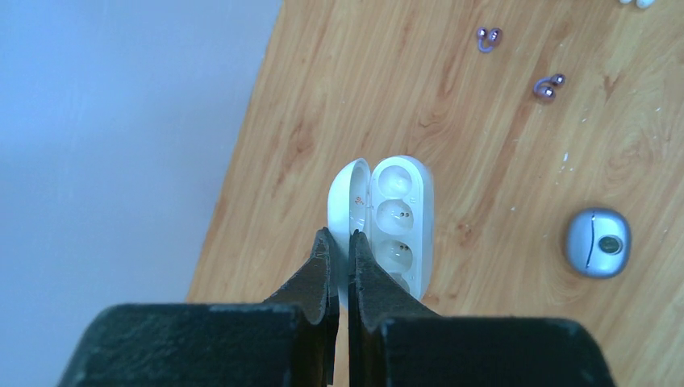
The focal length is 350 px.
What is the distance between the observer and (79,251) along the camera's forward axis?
0.497 meters

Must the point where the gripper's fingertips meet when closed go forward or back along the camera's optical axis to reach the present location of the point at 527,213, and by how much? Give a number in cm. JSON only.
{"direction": "forward", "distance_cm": 20.7}

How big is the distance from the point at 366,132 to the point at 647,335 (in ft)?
1.174

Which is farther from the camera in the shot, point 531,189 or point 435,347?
point 531,189

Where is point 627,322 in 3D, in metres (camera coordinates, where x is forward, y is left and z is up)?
(0.305, -0.246, -0.111)

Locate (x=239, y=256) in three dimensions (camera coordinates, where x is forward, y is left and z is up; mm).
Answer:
(595, 185, -102)

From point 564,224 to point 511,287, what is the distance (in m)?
0.081

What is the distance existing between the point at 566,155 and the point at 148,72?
529 millimetres

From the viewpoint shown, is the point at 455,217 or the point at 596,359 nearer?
the point at 596,359

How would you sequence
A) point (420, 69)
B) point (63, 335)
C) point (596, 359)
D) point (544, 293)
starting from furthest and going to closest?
point (63, 335), point (420, 69), point (544, 293), point (596, 359)

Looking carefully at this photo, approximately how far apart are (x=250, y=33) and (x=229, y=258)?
38.2cm

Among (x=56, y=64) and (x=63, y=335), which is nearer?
(x=56, y=64)

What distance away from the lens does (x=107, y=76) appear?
0.446 m

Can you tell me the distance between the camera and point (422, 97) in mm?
433

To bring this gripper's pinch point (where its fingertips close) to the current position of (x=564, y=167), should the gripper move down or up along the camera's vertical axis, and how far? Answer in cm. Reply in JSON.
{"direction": "up", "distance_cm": 4.7}

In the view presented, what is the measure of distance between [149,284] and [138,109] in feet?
0.992

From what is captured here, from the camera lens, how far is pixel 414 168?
0.462ft

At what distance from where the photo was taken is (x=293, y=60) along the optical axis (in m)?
0.563

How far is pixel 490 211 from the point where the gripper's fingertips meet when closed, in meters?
0.276

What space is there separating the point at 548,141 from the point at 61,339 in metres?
0.715

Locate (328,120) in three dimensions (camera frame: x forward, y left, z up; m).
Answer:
(0.512, 0.029, 0.112)

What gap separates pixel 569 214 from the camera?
0.336 m

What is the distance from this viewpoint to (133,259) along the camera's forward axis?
22.19 inches

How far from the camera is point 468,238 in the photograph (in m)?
0.388

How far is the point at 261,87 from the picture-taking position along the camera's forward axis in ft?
1.973

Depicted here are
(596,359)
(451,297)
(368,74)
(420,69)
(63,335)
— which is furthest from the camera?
(63,335)

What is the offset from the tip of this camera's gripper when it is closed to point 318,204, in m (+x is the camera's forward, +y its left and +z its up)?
(0.360, 0.042, 0.006)
